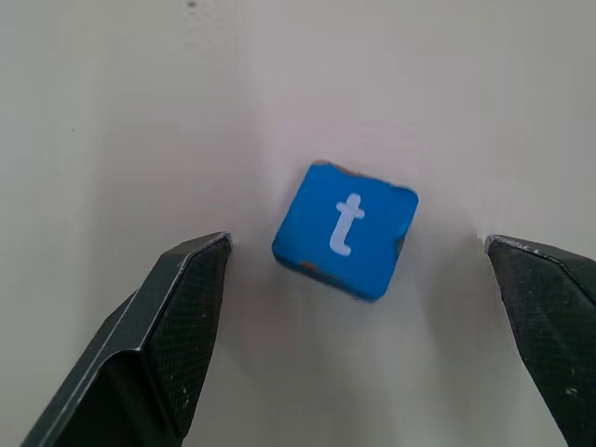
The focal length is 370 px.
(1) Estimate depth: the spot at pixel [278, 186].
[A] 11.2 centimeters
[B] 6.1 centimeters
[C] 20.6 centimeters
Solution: A
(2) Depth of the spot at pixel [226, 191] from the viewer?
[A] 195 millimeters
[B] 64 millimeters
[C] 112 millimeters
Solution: C
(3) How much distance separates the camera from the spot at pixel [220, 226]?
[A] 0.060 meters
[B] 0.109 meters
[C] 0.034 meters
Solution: B
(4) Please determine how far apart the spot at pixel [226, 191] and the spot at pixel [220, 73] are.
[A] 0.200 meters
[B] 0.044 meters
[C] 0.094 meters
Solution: B
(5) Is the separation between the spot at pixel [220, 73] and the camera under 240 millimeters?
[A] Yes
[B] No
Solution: A
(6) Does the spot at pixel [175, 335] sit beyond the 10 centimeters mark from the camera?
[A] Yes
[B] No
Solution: B
